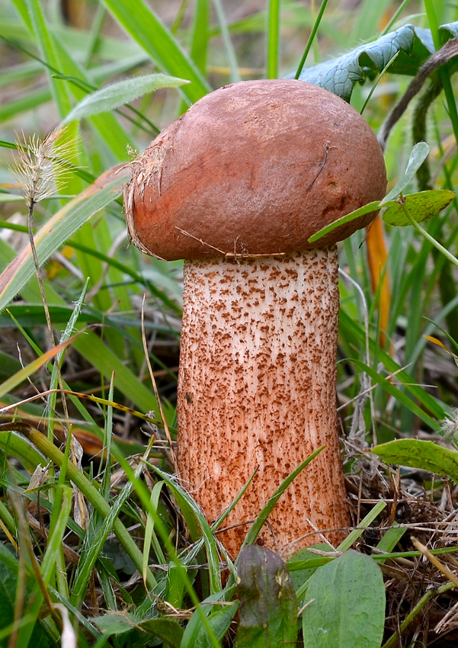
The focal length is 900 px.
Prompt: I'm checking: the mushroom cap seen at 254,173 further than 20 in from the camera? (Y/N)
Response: N.

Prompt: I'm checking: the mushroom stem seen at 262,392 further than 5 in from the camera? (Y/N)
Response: Y.

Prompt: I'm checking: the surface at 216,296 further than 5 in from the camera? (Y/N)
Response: Y.

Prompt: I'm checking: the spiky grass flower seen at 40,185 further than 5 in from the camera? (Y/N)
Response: Y.

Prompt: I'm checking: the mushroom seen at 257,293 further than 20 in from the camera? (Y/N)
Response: N.

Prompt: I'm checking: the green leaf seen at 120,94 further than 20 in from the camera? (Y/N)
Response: N.

